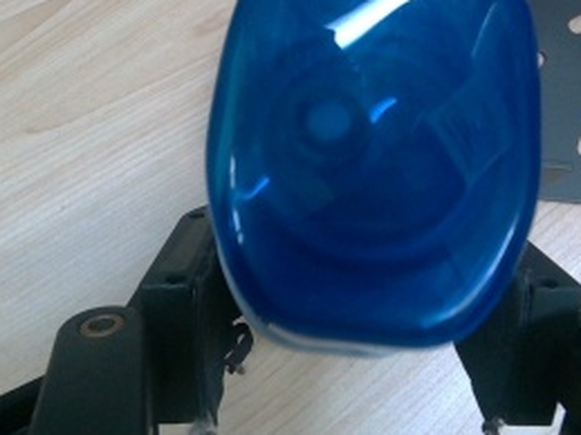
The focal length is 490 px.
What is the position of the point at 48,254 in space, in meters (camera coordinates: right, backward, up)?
(-0.103, -0.208, -0.016)

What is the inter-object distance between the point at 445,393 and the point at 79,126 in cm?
19.7

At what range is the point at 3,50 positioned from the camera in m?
0.231

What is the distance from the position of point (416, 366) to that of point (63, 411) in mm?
168

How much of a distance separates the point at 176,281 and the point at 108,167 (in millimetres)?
154

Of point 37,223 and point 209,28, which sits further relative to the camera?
point 209,28

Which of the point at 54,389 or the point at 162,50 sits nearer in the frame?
the point at 54,389

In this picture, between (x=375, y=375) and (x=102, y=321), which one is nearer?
(x=102, y=321)

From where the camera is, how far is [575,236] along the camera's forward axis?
0.214 meters

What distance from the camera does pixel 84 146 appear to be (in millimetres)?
220

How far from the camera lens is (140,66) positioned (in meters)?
0.230

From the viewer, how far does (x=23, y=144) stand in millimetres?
219

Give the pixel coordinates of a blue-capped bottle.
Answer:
(373, 160)

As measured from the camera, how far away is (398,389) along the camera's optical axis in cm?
19.7

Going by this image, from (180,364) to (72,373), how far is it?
1.9 cm

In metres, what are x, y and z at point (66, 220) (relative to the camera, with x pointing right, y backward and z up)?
(-0.097, -0.211, -0.001)

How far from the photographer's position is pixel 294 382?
0.648 ft

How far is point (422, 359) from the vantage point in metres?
0.200
